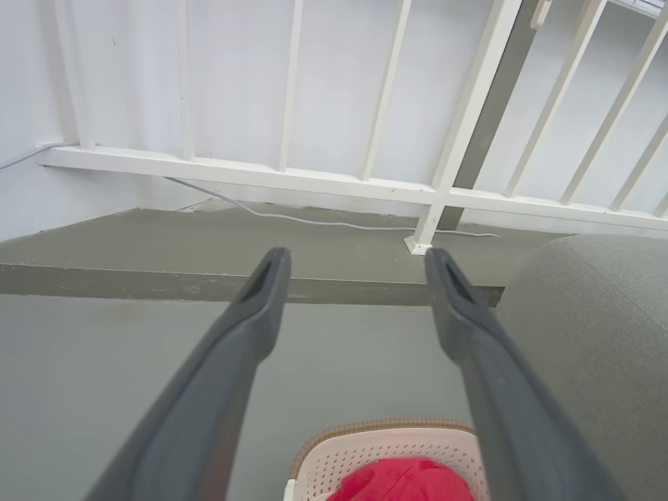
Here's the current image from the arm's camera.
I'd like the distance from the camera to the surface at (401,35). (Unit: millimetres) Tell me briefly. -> I'd say 615mm.
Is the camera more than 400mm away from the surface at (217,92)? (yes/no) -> Yes
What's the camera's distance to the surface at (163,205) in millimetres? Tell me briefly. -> It's about 906mm away.
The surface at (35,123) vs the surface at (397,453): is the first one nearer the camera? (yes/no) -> No
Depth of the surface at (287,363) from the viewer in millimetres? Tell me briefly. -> 663mm, roughly.
